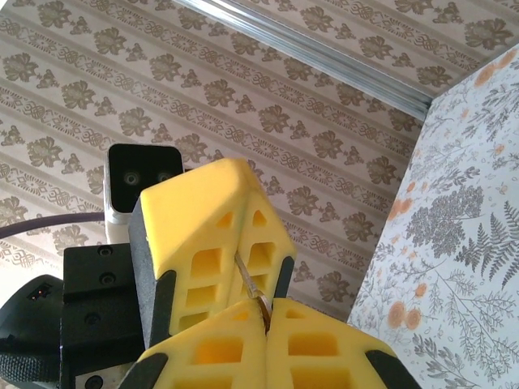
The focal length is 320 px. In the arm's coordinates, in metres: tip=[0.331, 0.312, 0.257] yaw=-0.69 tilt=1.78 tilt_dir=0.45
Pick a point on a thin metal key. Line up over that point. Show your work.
Thin metal key: at (263, 304)
Spot straight below the gripper: (265, 314)
Gap right in the picture ~ 0.005 m
Gap up in the picture ~ -0.008 m, ignoring height (the point only appears above the landing spot because of the viewpoint)
Picture right, in the arm's axes = (cos(yaw), sin(yaw)) = (cos(-0.69), sin(-0.69)) = (0.771, -0.637)
Picture up, in the arm's axes = (-sin(yaw), cos(yaw)) = (0.637, 0.771)
Move = gap right * picture right + gap up * picture up = 0.005 * (0.771, -0.637) + (-0.008) * (0.637, 0.771) = (-0.001, -0.009) m
Goal = tip + move = (0.331, 0.312) + (-0.001, -0.009) = (0.330, 0.303) m
Length of the move = sqrt((-0.001)**2 + (-0.009)**2) = 0.009 m
Lined up to begin with (within 0.02 m)? 0.009 < 0.02, so yes
